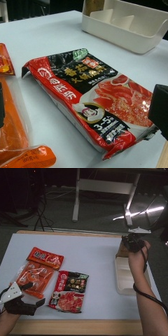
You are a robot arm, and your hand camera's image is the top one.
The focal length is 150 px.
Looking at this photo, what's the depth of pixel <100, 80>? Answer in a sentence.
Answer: The camera is separated from pixel <100, 80> by 26 cm.
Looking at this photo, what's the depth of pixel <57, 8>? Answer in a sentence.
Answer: The camera is separated from pixel <57, 8> by 152 cm.
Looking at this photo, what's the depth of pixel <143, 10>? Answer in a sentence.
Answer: The camera is separated from pixel <143, 10> by 49 cm.
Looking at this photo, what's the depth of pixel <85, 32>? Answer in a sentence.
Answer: The camera is separated from pixel <85, 32> by 49 cm.
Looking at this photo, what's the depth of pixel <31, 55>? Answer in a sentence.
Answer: The camera is separated from pixel <31, 55> by 32 cm.
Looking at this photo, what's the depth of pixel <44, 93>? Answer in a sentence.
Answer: The camera is separated from pixel <44, 93> by 24 cm.
